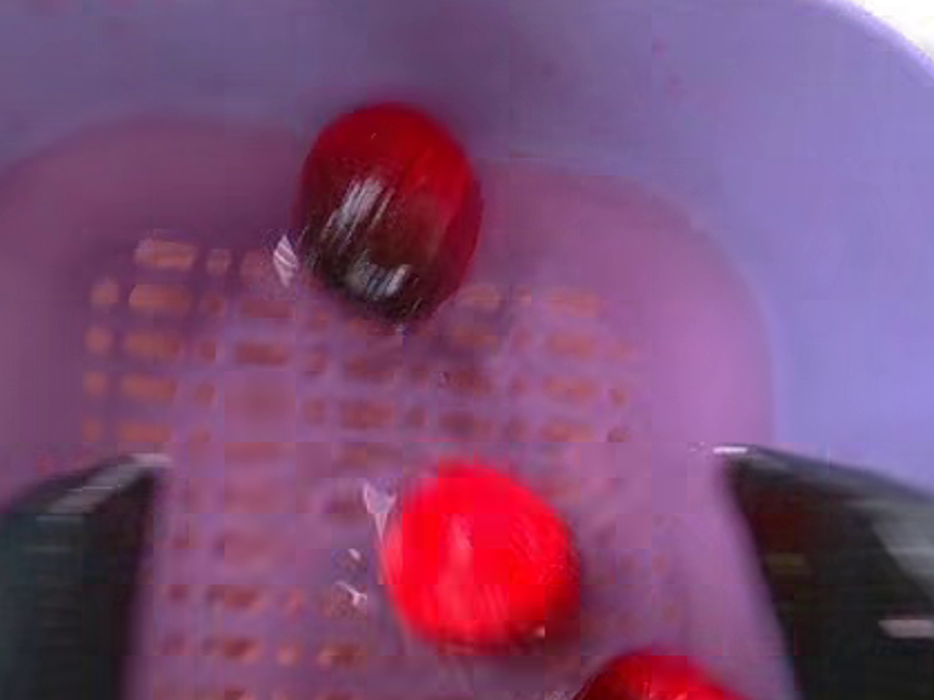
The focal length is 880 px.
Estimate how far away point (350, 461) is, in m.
0.141
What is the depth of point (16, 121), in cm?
12.3
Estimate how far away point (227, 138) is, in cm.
13.5
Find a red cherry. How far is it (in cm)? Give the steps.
Pixel: (390, 194)
Edges: (345, 297), (434, 120)
Span in pixels = √((434 - 345)² + (297 - 120)²) = 198 px
True span ≈ 2.9 cm
Depth = focal length · true span / span in pixels = 880 · 2.9 / 198 = 12.9 cm
